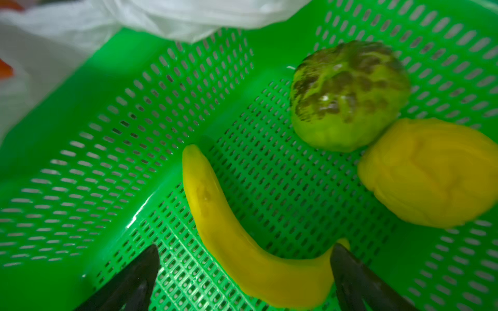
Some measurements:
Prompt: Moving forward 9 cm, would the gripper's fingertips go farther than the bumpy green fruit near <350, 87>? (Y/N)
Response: Y

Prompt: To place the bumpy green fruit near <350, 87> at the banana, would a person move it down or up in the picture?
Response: down

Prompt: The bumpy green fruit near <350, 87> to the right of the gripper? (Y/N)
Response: Y

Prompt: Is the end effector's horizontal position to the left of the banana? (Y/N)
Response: Y

